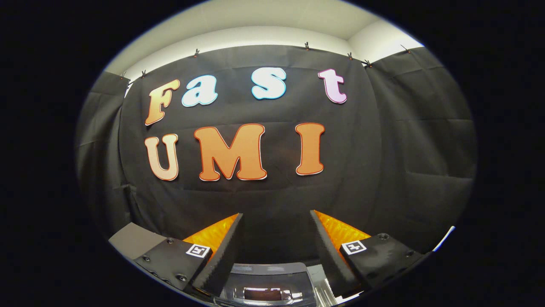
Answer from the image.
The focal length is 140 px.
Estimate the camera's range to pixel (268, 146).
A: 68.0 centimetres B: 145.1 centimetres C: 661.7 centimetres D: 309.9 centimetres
A
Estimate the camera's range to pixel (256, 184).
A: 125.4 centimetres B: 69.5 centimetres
B
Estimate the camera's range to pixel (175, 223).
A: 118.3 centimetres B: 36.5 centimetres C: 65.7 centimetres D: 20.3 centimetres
C
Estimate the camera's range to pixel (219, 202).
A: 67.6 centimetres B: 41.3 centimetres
A
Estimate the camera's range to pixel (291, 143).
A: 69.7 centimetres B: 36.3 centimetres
A
